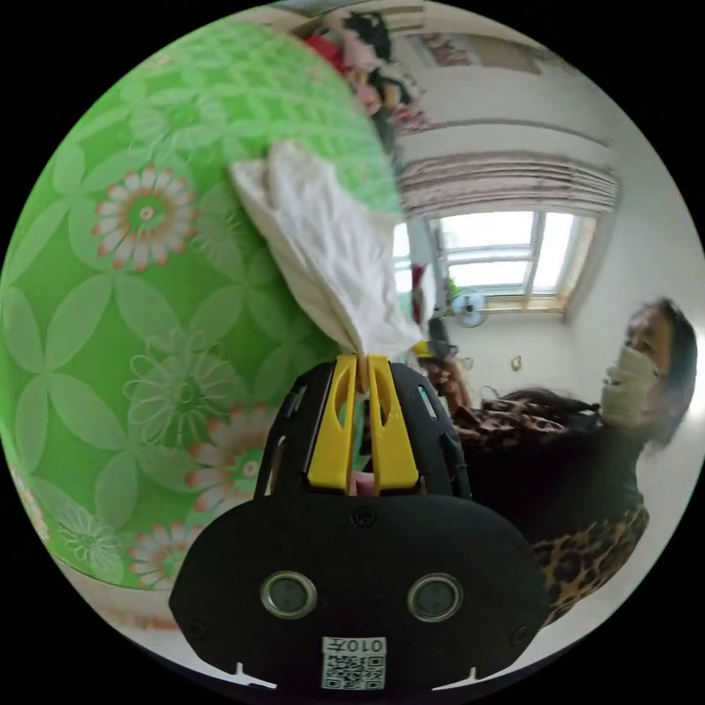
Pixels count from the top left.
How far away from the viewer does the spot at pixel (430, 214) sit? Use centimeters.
158.5 centimeters.

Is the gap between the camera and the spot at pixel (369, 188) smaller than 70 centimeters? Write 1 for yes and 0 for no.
1

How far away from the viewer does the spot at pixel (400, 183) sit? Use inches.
52.8 inches.

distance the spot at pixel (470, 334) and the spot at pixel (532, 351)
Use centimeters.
101.6 centimeters.

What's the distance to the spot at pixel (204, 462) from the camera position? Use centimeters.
11.7 centimeters.

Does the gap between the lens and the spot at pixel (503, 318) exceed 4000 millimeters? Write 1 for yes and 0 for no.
0

